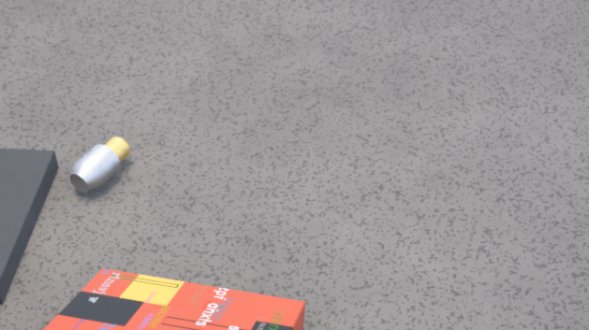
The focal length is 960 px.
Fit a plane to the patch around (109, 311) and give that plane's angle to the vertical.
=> 69°.
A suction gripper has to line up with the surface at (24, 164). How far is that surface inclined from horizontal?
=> 0°.
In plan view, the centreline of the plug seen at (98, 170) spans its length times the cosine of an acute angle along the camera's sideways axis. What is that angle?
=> 59°.
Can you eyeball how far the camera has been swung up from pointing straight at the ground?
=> 49°.
